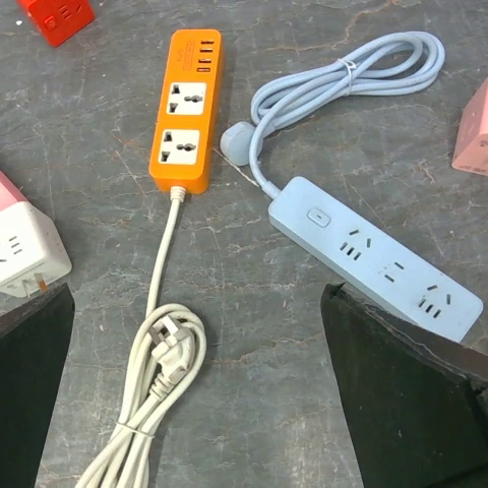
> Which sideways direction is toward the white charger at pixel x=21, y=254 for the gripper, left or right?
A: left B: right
A
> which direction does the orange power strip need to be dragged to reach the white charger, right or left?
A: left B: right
A
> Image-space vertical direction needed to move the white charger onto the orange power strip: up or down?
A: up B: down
A
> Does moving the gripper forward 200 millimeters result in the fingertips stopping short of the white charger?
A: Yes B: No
B
